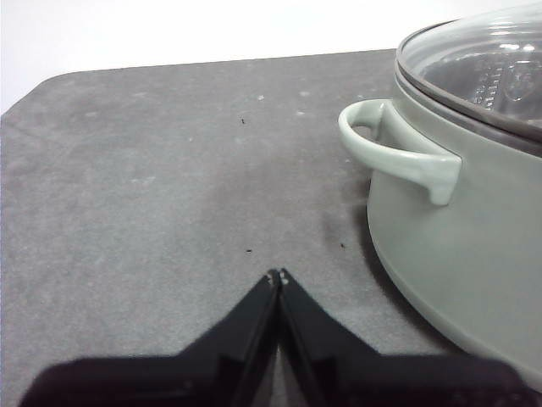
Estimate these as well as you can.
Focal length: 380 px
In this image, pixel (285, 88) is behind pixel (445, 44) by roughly 0.32 m.
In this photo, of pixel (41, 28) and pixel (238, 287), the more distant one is pixel (41, 28).
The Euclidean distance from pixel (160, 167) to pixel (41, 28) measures 0.46 m.
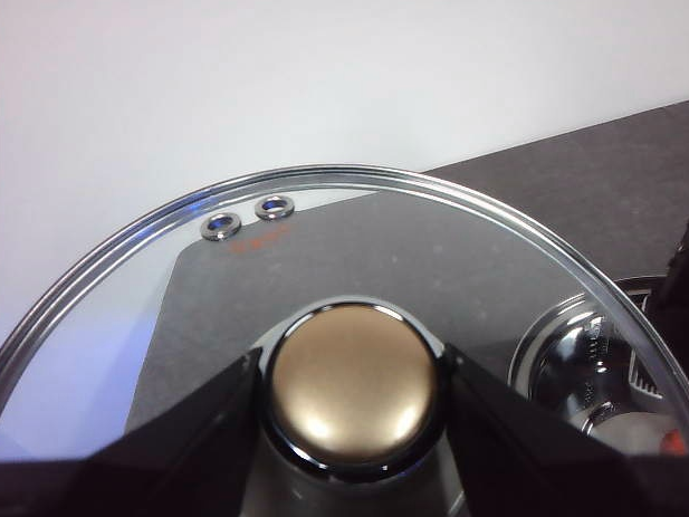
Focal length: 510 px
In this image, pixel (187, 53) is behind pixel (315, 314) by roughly 0.59 m.
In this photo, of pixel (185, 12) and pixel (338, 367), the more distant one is pixel (185, 12).
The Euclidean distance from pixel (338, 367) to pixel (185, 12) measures 0.69 m.
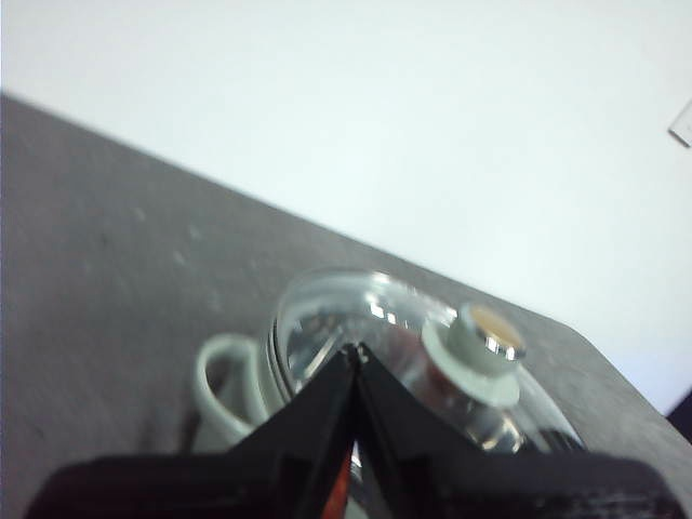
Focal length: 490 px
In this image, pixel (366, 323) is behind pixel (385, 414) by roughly 0.31 m.
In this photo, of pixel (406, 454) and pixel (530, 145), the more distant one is pixel (530, 145).
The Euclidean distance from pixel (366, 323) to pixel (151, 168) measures 0.47 m.
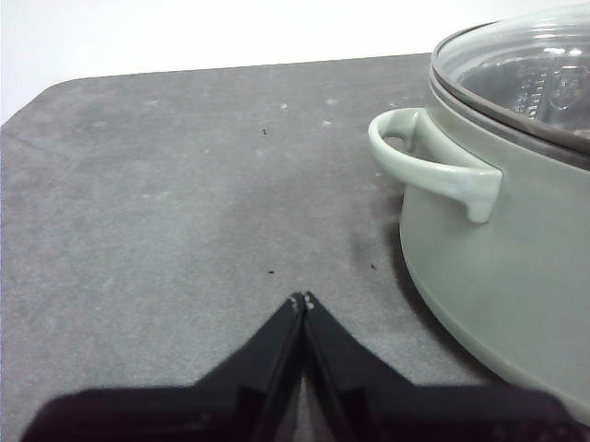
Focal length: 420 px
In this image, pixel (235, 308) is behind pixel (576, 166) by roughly 0.13 m.
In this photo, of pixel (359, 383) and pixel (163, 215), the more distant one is pixel (163, 215).
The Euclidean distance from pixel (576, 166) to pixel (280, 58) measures 0.67 m.
